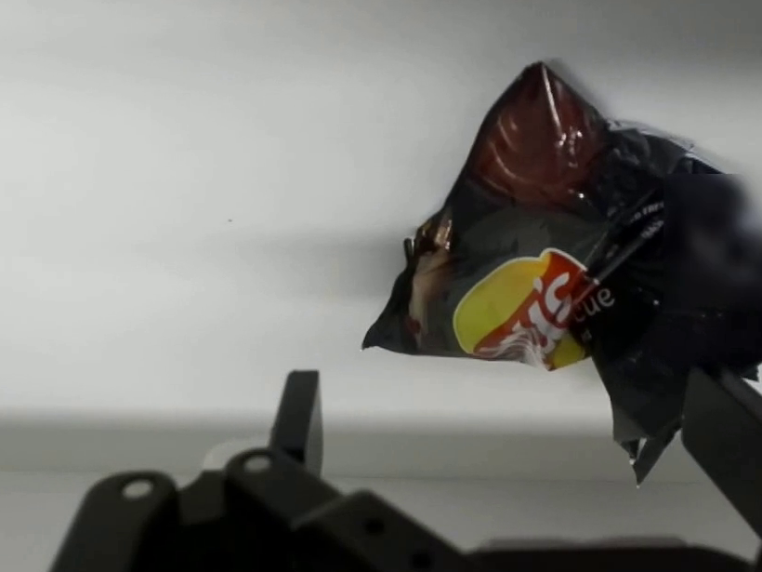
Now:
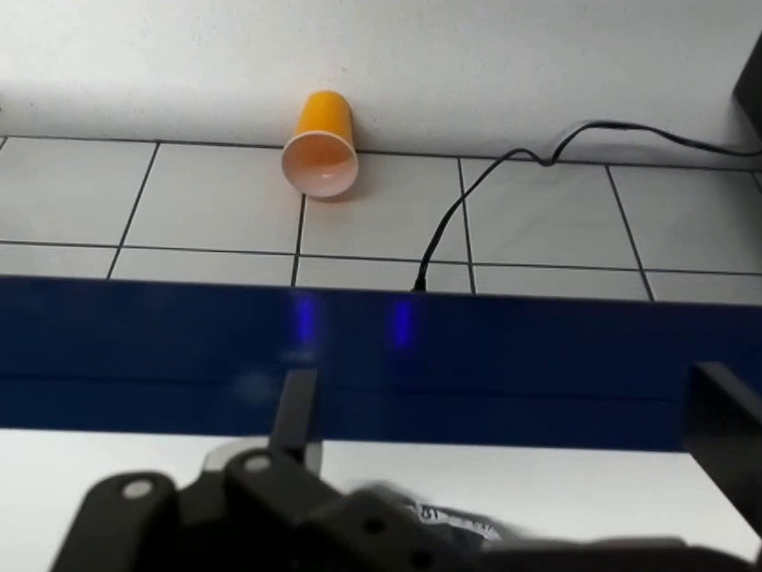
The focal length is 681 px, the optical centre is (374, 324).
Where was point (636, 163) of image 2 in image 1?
out of view
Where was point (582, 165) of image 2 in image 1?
out of view
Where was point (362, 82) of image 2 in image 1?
out of view
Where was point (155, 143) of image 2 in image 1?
out of view
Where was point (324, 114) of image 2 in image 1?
out of view
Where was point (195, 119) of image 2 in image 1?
out of view
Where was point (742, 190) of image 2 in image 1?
out of view
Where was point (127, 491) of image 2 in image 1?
on the gripper
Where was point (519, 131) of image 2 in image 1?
out of view
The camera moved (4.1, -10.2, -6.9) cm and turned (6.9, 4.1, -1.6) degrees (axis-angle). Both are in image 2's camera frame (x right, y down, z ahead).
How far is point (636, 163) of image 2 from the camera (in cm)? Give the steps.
In image 1: out of view, so can't triangulate
Depth by eye ≈ 89.2 cm
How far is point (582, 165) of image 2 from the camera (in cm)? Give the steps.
In image 1: out of view, so can't triangulate
Depth by eye ≈ 88.9 cm
